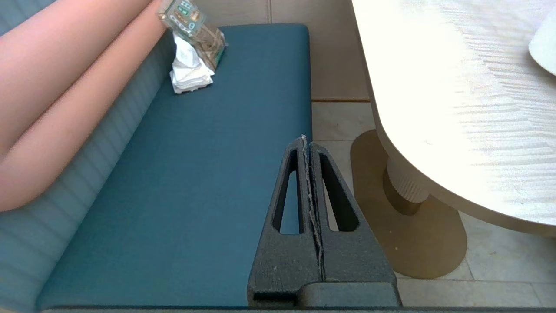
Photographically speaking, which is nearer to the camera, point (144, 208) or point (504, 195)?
point (504, 195)

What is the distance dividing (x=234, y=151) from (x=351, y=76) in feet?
3.529

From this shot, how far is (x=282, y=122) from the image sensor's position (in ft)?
2.816

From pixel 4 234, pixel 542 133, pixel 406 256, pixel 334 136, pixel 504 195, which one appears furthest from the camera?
pixel 334 136

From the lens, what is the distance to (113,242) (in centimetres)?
60.8

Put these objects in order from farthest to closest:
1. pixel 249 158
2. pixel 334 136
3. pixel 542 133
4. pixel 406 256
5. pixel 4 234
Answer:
pixel 334 136
pixel 406 256
pixel 249 158
pixel 4 234
pixel 542 133

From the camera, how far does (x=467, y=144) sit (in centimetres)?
34.1

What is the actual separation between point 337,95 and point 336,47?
305mm

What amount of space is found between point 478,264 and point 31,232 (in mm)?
1332

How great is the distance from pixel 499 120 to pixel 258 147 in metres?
0.545

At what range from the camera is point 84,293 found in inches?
21.16

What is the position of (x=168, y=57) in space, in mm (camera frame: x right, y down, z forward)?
(-429, -392, 1089)

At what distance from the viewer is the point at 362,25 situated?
0.573 meters

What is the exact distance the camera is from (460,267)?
1.016m

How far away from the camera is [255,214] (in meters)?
0.639

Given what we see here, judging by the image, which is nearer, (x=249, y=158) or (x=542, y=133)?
(x=542, y=133)

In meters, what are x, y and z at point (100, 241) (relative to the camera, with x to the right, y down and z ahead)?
(-0.393, 0.181, 0.612)

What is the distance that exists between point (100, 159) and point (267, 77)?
0.600 m

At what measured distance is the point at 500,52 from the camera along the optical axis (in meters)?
0.485

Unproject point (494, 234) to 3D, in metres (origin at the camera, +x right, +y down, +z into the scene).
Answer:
(0.838, 0.295, 1.091)

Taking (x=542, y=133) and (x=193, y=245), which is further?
(x=193, y=245)

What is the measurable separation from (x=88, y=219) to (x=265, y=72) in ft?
2.394

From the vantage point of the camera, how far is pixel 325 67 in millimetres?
1584
